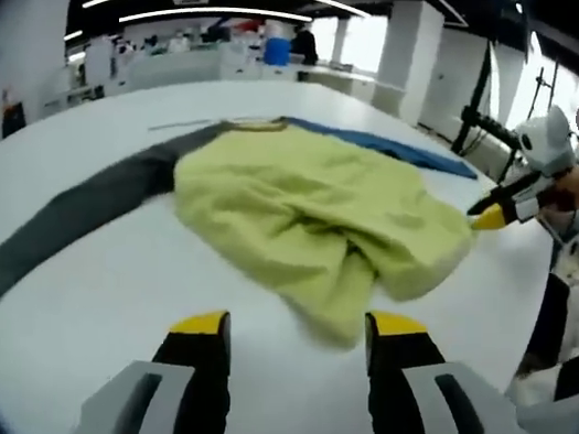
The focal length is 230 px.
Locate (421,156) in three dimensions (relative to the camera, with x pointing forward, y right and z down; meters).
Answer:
(0.404, 0.264, -0.120)

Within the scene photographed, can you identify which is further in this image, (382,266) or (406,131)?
(406,131)

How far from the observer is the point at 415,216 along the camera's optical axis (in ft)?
0.719

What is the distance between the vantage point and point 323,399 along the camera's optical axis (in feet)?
0.346

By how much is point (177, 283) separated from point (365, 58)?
5504mm

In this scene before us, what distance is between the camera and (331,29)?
14.085ft

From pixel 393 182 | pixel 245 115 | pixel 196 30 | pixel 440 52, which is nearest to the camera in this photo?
pixel 393 182

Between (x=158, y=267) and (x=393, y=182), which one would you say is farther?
(x=393, y=182)

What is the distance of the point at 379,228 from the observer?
19.0cm

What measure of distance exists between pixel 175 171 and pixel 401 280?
0.247 metres

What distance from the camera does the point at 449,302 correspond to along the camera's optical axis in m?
0.162

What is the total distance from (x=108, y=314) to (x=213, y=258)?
100 millimetres

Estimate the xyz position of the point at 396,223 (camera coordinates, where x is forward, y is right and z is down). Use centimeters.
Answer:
(20.7, 10.2, 0.6)

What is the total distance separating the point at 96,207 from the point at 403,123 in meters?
0.789

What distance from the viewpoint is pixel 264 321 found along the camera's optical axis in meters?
0.144

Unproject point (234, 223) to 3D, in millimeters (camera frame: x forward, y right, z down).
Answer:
(190, -46, 5)

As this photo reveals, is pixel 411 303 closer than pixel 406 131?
Yes

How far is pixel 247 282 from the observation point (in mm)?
167

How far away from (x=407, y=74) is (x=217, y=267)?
4.166 m

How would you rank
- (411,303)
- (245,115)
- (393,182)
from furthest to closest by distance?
1. (245,115)
2. (393,182)
3. (411,303)

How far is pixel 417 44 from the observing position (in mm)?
2591

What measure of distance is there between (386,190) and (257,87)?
69.9 centimetres

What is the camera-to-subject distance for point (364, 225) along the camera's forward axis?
19.0cm
